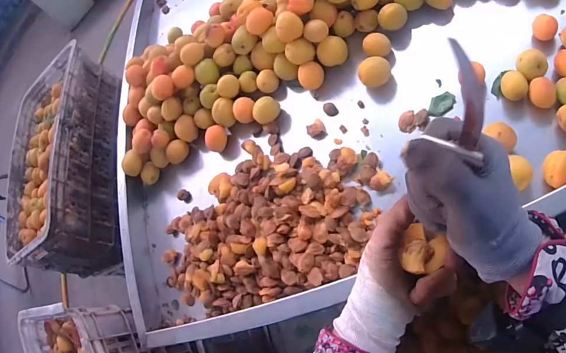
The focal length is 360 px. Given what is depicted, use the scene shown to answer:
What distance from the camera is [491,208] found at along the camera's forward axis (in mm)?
178

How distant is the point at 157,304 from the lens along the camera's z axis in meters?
0.60

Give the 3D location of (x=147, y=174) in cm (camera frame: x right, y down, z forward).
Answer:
(-26.4, 0.0, 65.2)

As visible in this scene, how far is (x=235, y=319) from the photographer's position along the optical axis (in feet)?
1.50

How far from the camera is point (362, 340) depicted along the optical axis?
29.3cm

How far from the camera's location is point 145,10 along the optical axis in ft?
2.88

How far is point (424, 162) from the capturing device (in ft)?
0.58

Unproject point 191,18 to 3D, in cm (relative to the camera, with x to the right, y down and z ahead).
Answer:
(-24.1, -35.9, 78.4)

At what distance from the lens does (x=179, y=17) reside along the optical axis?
0.81 m

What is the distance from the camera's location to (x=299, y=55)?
1.699 feet

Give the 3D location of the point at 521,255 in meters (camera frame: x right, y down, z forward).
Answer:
(0.149, 0.056, 0.191)

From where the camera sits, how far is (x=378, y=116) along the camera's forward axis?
0.49 m
